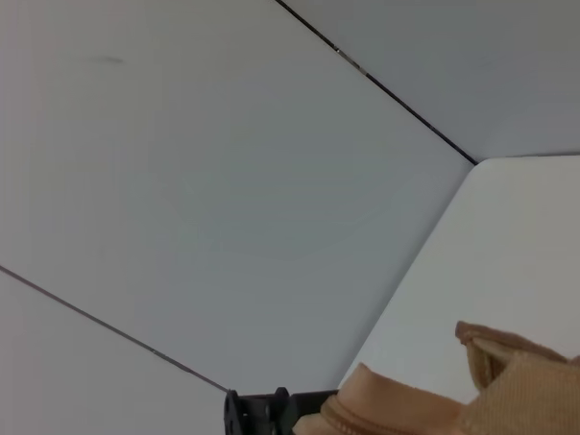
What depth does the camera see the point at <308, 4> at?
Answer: 63.9cm
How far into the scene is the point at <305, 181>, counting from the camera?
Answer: 69.4cm
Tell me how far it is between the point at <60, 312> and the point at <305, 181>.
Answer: 30.6cm
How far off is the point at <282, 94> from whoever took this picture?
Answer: 67.7cm
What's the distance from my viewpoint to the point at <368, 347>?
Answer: 69.9cm
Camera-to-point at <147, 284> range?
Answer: 64.3cm
